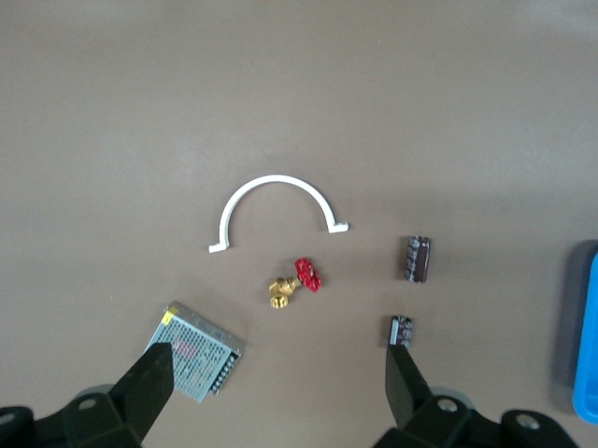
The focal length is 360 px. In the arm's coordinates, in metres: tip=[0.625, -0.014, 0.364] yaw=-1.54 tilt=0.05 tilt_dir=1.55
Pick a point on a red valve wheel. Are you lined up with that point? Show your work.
Red valve wheel: pixel (308, 275)
Spot straight below the gripper: (308, 248)
Gap right in the picture ≈ 0.002 m
Gap up in the picture ≈ -0.031 m
Picture right, in the arm's axes = (cos(yaw), sin(yaw)) = (cos(-1.54), sin(-1.54)) = (0.031, -1.000)
Picture up, in the arm's axes = (-sin(yaw), cos(yaw)) = (1.000, 0.031)
Move = gap right × picture right + gap up × picture up = 0.002 × (0.031, -1.000) + (-0.031) × (1.000, 0.031) = (-0.031, -0.003) m
New position = tip + move = (0.625, -0.014) + (-0.031, -0.003) = (0.594, -0.017) m
Distance to move = √((-0.031)² + (-0.003)²) = 0.031 m
Lined up (within 0.02 m)? 0.031 ≥ 0.02, so no
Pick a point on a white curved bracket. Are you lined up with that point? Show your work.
White curved bracket: pixel (334, 228)
Spot straight below the gripper: (308, 248)
Gap right in the picture ≈ 0.038 m
Gap up in the picture ≈ 0.032 m
Picture right, in the arm's axes = (cos(yaw), sin(yaw)) = (cos(-1.54), sin(-1.54)) = (0.031, -1.000)
Picture up, in the arm's axes = (-sin(yaw), cos(yaw)) = (1.000, 0.031)
Move = gap right × picture right + gap up × picture up = 0.038 × (0.031, -1.000) + 0.032 × (1.000, 0.031) = (0.033, -0.037) m
New position = tip + move = (0.625, -0.014) + (0.033, -0.037) = (0.658, -0.051) m
Distance to move = √(0.033² + (-0.037)²) = 0.050 m
Lined up (within 0.02 m)? 0.050 ≥ 0.02, so no
